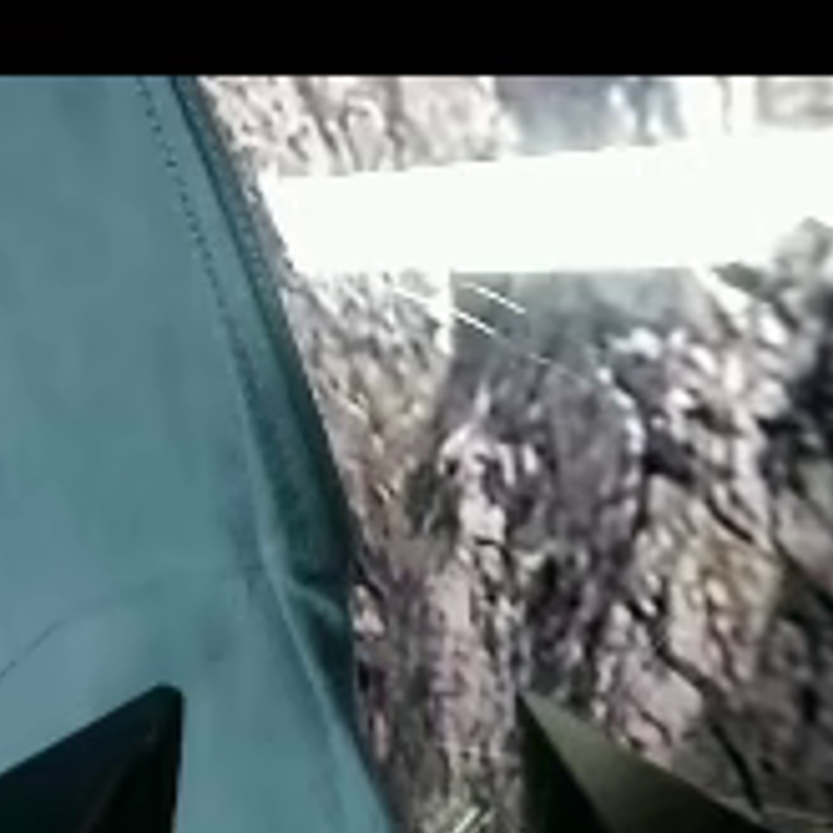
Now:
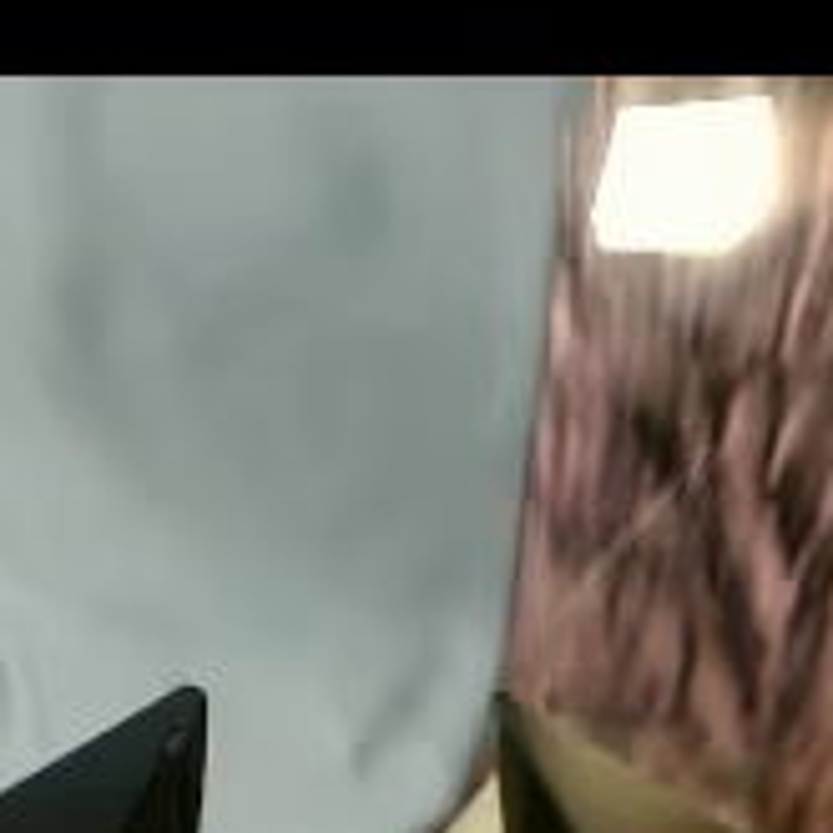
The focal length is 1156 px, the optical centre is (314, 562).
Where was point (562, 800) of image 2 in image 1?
on the gripper
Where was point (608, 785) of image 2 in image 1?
on the gripper
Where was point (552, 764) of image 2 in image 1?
on the gripper
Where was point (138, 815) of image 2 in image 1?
on the gripper
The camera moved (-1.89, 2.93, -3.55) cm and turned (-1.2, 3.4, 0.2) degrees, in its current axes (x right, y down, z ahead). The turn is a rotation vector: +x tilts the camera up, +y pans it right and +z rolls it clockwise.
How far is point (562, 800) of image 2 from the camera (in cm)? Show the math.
In image 1: it moves with the camera, so can't triangulate
Estimated depth ≈ 15.6 cm
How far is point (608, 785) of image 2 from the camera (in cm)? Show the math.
In image 1: it moves with the camera, so can't triangulate
Estimated depth ≈ 15.6 cm
